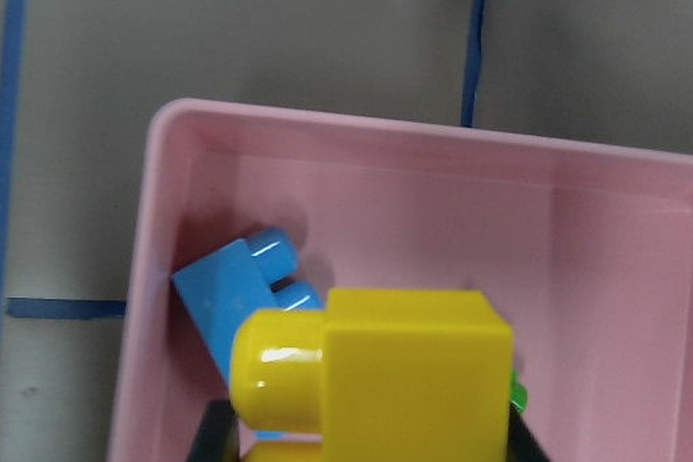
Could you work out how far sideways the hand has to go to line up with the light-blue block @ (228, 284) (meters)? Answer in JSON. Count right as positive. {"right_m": -0.056}
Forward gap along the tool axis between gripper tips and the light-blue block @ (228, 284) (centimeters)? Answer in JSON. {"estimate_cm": 14.0}
